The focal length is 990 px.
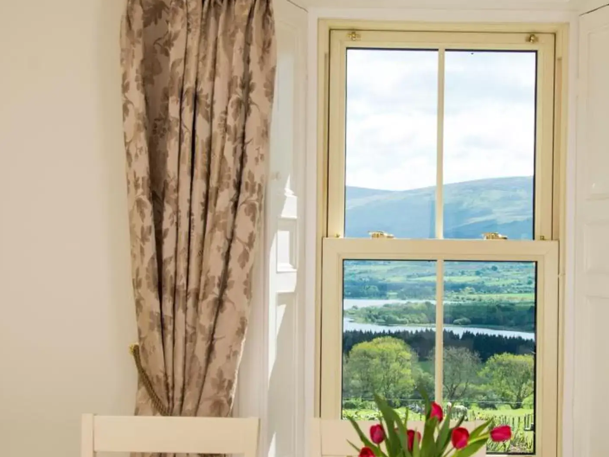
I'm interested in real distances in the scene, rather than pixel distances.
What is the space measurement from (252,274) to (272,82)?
60 cm

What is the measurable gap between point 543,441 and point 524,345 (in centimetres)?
36

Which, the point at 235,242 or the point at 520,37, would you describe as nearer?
the point at 235,242

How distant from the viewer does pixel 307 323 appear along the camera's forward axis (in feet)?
11.5

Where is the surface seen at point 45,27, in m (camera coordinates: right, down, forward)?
(-0.82, -0.64, 3.25)

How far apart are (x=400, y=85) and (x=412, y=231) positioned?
552 mm

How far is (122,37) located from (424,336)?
4.94ft

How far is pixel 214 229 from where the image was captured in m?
3.04

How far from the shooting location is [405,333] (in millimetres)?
3645

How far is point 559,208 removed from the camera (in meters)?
3.58

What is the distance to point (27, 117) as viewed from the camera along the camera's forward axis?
3.25m

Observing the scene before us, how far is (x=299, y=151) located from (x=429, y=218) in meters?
0.59

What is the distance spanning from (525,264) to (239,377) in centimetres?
118

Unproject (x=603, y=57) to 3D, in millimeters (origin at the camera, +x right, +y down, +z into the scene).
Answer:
(1017, -582, 3302)

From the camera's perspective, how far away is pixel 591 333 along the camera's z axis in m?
3.32

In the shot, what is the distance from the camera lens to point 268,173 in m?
3.16

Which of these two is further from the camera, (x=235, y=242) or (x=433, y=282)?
(x=433, y=282)

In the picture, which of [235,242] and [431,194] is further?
[431,194]

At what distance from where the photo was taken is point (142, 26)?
3.11m

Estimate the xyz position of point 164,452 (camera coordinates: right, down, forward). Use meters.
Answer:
(-0.37, 0.59, 2.60)

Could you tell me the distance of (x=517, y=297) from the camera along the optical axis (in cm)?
361
